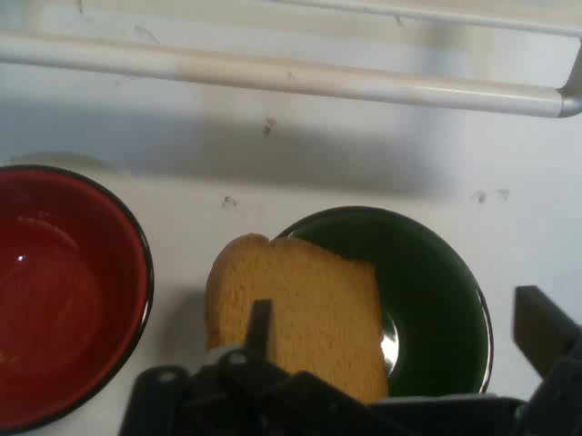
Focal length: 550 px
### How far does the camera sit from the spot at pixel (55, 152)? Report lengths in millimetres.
408

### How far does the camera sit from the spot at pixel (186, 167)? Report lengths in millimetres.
416

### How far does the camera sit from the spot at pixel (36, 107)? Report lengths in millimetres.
419

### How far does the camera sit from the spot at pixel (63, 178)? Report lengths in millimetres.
337

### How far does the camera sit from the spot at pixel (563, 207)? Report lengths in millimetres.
441

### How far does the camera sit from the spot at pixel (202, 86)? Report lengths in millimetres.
443

